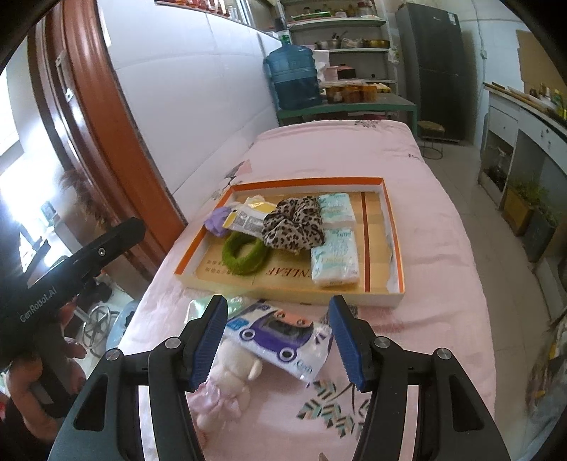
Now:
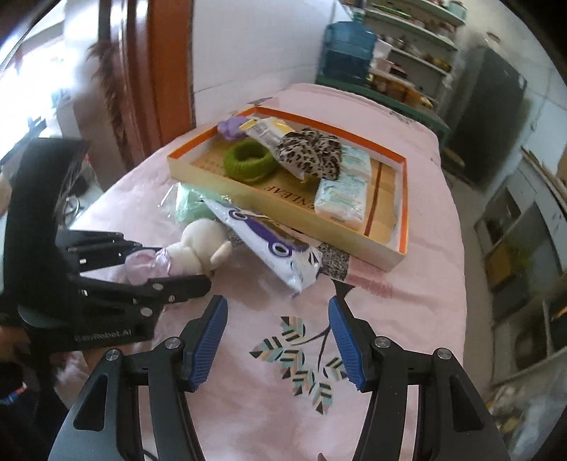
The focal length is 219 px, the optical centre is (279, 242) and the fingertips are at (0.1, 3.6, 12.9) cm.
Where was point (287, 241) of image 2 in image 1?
[291, 338]
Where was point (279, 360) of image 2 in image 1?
[321, 415]
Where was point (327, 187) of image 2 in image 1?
[317, 255]
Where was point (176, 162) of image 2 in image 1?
[183, 275]
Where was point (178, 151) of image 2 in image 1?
[180, 265]
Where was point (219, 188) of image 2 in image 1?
[228, 290]
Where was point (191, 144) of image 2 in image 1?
[189, 253]
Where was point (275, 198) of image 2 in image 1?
[277, 282]
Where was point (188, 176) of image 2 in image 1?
[198, 284]
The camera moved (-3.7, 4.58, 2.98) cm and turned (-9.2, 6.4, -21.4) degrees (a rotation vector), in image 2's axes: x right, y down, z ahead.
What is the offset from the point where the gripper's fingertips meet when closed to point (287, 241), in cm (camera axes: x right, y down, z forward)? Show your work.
Match in image 1: (291, 338)
Lens distortion: too large to triangulate
Depth by eye ≈ 15.7 cm
Right of the camera = (x − centre x) × depth / focal length = (287 − 279) × 15.7 / 219 = 0.6 cm
Down from the camera = (y − centre y) × depth / focal length = (241 − 242) × 15.7 / 219 = -0.1 cm
Offset = (right, down, depth) − fingertips = (0.6, -0.1, 15.7) − (0.1, 3.6, 12.9) = (0.5, -3.7, 2.8) cm
Would closing now pinch that exact spot? no
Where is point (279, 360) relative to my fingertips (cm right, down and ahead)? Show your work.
Match in image 1: (321, 415)
Lens distortion: too large to triangulate
Depth by eye ≈ 15.1 cm
Right of the camera ≈ 0.0 cm
Down from the camera ≈ 9.1 cm
Offset = (right, down, depth) − fingertips = (0.0, 9.1, 15.1) − (0.1, 3.6, 12.9) = (-0.1, 5.5, 2.2) cm
Would closing now pinch that exact spot? no
